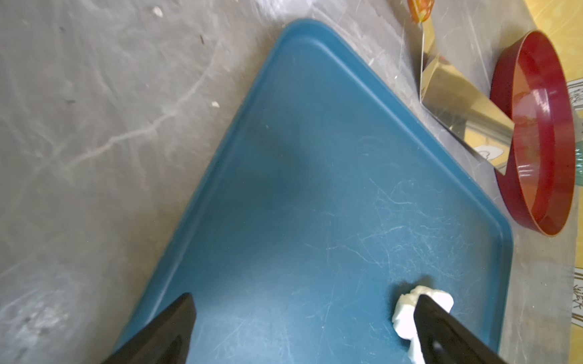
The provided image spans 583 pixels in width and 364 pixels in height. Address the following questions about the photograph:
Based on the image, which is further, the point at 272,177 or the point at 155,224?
the point at 272,177

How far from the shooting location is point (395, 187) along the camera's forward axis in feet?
0.651

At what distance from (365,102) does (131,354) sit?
0.195m

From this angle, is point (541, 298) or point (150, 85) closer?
point (150, 85)

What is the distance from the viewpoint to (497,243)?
0.946 ft

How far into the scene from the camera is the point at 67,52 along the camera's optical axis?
105 millimetres

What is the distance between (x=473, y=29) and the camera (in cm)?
28.5

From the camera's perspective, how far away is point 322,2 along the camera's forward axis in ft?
0.559

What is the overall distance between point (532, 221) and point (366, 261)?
0.302 m

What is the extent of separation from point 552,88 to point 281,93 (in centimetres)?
56.3

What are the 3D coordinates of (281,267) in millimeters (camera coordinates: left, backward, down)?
(6, -147, 52)

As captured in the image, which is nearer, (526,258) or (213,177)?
(213,177)

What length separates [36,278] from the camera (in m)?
0.099

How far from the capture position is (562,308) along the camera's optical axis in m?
0.427

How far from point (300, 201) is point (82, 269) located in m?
0.115

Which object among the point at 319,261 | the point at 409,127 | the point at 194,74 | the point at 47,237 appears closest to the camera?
the point at 47,237

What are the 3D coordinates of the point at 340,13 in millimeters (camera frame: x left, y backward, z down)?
(-40, -179, -128)

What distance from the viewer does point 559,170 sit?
0.406 metres

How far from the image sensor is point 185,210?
12.4 centimetres

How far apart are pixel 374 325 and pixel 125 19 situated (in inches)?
9.84

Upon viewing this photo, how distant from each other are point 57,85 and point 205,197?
77 millimetres

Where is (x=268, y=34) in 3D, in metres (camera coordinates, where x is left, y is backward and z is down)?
(0.015, -0.149, -0.092)

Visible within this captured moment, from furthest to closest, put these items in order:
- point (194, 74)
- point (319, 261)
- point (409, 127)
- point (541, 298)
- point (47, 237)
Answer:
point (541, 298), point (409, 127), point (319, 261), point (194, 74), point (47, 237)
